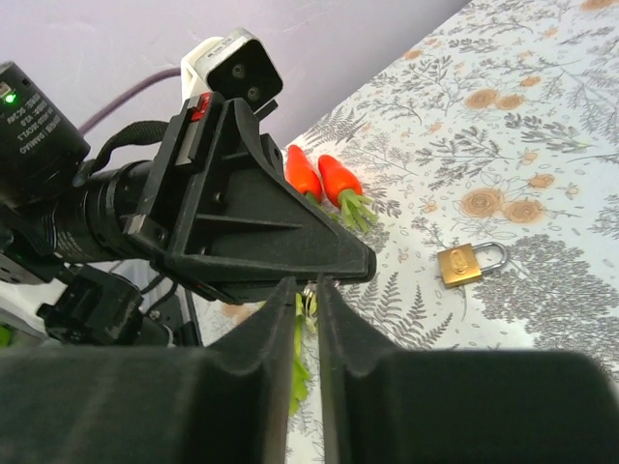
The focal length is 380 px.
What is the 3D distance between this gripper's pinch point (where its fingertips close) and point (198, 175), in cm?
8.0

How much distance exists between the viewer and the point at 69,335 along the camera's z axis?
0.37m

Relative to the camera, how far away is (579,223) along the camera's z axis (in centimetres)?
31.1

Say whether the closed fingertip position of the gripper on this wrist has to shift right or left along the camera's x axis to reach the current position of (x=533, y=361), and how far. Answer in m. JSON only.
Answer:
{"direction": "right", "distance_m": 0.022}

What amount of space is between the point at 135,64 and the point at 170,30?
0.240 feet

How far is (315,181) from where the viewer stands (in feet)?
1.64

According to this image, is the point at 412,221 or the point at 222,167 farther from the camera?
the point at 412,221

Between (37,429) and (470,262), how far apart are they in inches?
13.34

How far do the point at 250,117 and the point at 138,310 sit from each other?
0.32 m

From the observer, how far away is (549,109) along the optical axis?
0.41m

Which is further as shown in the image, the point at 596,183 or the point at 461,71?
the point at 461,71

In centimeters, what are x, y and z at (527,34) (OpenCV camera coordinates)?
(30.1, -28.0, 52.0)

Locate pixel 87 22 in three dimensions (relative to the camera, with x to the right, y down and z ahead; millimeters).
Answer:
(-310, -298, 524)

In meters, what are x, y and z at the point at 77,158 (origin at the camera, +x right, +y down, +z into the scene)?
(-0.128, -0.043, 0.207)

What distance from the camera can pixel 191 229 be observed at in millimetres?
168

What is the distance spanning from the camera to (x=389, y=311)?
35.0cm

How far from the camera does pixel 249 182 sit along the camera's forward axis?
0.19m

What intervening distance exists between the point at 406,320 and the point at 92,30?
1.872ft

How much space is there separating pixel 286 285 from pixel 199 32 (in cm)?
58.2

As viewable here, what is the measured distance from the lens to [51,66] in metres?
0.53

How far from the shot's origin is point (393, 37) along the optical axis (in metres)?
0.70

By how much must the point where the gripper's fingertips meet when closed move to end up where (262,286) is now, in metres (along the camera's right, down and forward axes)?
(-0.020, 0.004, 0.025)

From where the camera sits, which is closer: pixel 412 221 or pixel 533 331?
pixel 533 331

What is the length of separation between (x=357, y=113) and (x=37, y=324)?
1.682 feet

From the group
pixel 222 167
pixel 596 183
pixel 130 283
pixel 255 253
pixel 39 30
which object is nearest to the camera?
pixel 255 253

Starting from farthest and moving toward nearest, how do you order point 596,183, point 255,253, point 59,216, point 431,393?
point 596,183
point 59,216
point 255,253
point 431,393

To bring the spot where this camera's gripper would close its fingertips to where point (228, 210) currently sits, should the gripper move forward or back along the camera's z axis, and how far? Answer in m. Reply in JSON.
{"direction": "forward", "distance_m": 0.038}
